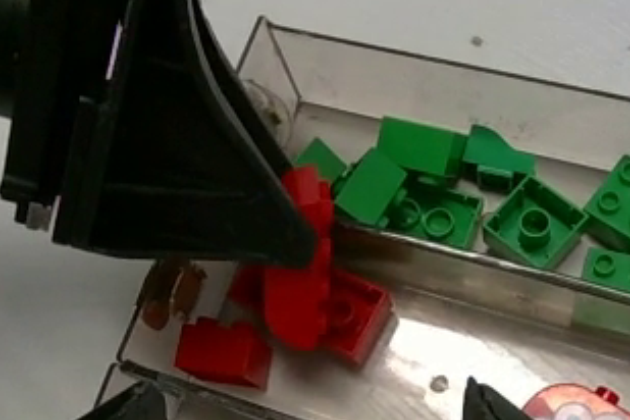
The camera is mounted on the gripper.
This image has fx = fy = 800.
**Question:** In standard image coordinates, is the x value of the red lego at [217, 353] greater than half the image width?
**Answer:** No.

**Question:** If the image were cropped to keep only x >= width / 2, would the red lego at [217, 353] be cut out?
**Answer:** Yes.

